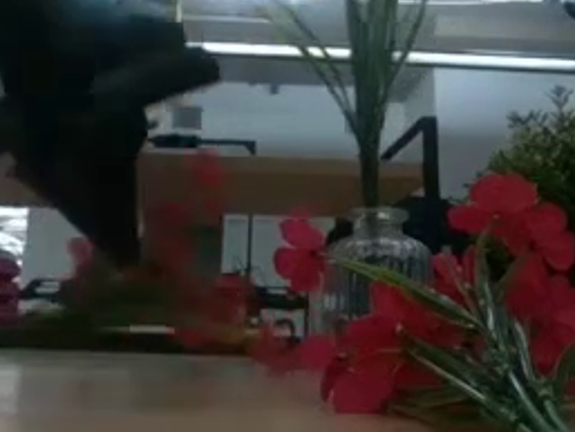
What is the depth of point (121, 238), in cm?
39.6
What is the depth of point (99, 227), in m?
0.387
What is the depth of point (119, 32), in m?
0.379
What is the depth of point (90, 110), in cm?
32.6
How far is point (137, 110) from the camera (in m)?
0.308
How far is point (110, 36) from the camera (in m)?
0.376
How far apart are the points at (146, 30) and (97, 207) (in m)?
0.102
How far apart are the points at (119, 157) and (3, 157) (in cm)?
10.4
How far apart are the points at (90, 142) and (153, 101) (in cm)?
5.7
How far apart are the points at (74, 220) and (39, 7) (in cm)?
11.1
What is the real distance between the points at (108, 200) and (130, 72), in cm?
9.6
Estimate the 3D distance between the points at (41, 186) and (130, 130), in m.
0.060
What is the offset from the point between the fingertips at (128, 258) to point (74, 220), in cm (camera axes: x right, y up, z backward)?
-2.8, 2.1, 1.1
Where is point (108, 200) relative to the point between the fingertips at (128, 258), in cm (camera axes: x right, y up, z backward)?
-0.7, 3.1, 2.3
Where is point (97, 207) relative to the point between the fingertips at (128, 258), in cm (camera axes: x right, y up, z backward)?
-1.2, 2.7, 2.9
